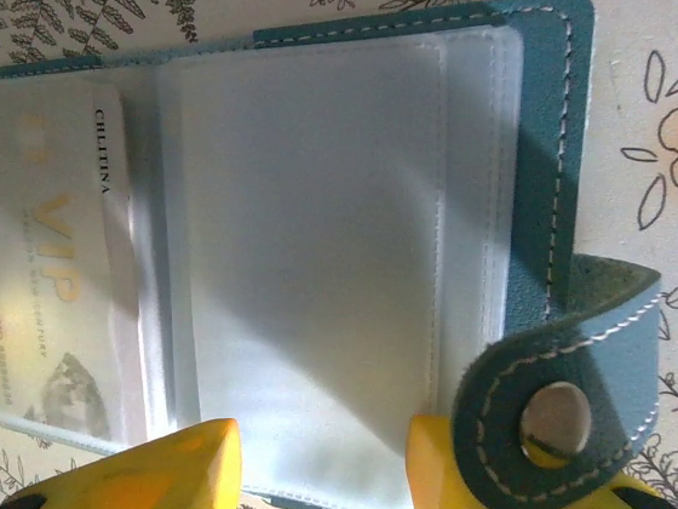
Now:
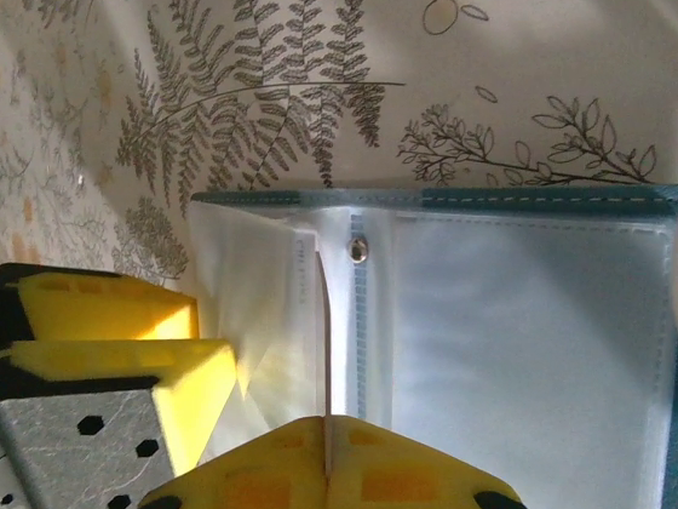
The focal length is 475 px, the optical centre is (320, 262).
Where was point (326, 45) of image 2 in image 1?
out of view
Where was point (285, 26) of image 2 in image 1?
out of view
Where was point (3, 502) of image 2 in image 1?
out of view
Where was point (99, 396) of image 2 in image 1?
out of view
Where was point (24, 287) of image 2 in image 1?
out of view
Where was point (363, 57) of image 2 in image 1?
out of view
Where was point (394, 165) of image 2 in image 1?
out of view
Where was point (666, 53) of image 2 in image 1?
out of view
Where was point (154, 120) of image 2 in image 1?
out of view
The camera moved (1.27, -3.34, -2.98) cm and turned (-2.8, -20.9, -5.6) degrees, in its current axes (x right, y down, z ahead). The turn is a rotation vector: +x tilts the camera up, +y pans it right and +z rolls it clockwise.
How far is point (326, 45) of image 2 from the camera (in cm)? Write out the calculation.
Same point in image 1: out of view, so can't triangulate
Estimated depth ~ 12.7 cm
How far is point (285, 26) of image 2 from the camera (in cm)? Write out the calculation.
Same point in image 1: out of view, so can't triangulate
Estimated depth ~ 13.7 cm
